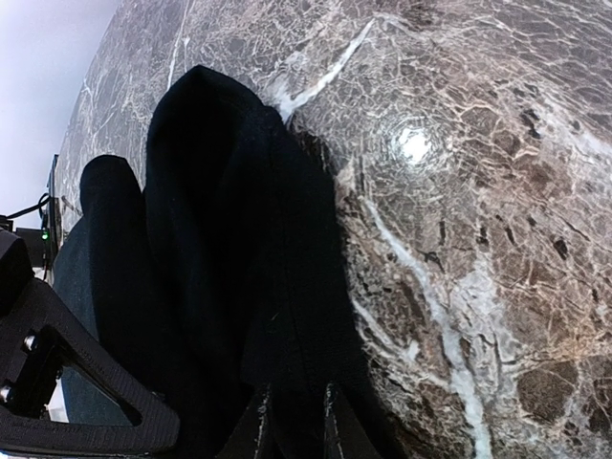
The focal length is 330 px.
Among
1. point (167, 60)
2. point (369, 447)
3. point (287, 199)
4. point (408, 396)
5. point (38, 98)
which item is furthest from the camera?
point (38, 98)

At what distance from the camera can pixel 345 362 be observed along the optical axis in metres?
0.091

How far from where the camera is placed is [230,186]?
113 millimetres

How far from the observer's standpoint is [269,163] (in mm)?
105

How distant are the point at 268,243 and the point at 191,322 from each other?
0.044 meters

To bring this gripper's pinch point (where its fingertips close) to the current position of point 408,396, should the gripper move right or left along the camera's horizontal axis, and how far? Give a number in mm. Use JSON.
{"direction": "right", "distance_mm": 31}

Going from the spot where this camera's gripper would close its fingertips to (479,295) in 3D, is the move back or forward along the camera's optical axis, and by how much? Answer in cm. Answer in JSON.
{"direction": "back", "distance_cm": 2.1}

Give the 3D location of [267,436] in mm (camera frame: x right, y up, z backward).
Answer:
(-7, -49, -66)

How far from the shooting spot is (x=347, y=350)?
0.302ft

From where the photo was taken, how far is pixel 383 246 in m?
0.091

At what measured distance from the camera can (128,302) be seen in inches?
4.52

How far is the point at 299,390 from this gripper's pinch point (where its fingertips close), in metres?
0.002

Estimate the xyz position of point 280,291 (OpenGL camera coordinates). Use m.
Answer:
(-0.005, -0.019, -0.103)

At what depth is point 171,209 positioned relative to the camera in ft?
0.377

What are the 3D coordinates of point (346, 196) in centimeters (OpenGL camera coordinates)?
(1.5, 1.0, -10.0)

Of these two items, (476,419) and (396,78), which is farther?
(396,78)

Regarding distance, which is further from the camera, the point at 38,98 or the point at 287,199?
the point at 38,98

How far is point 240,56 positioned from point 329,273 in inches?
4.43

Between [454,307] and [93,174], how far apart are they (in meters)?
0.165

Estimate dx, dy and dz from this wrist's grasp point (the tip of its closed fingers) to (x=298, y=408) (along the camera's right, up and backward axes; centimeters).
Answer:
(0.0, -0.5, 0.0)

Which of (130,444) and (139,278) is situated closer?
(130,444)

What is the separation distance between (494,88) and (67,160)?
532 millimetres

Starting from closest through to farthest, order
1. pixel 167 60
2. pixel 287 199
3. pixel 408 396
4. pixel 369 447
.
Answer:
pixel 369 447
pixel 408 396
pixel 287 199
pixel 167 60

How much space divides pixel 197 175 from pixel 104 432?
9.9 cm

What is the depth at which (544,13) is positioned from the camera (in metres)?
0.060

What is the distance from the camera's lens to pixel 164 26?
0.215 m

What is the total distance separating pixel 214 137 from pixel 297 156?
0.121 feet
